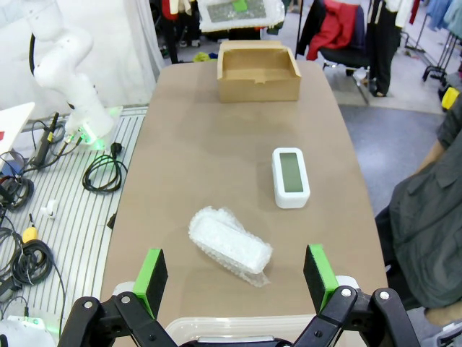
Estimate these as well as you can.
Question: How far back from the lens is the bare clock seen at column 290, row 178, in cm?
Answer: From the viewpoint of this photo, the bare clock seen at column 290, row 178 is 55.8 cm away.

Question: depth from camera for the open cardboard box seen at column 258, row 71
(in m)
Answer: The camera is separated from the open cardboard box seen at column 258, row 71 by 0.870 m.

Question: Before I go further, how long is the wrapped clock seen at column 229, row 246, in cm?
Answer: The length of the wrapped clock seen at column 229, row 246 is about 15.6 cm.

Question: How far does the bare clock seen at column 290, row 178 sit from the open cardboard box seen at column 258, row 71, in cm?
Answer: The real-world distance between the open cardboard box seen at column 258, row 71 and the bare clock seen at column 290, row 178 is approximately 48.8 cm.

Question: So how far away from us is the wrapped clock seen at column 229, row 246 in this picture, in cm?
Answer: The distance between the lens and the wrapped clock seen at column 229, row 246 is 44.2 cm.

